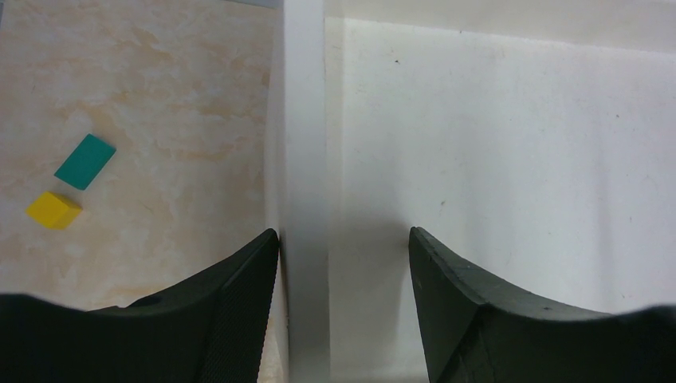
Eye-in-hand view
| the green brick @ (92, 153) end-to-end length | 49 mm |
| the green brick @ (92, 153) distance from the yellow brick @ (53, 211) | 63 mm |
